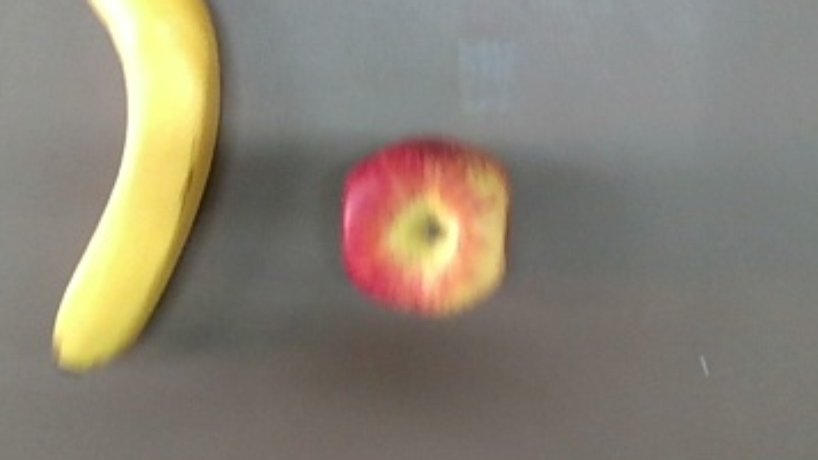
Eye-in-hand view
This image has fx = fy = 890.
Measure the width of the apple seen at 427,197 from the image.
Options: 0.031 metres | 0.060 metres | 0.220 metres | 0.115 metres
0.060 metres
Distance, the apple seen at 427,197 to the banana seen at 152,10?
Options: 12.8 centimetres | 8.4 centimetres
12.8 centimetres
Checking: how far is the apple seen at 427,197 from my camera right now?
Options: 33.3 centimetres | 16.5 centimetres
33.3 centimetres
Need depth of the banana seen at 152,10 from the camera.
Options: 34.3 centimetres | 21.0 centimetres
34.3 centimetres
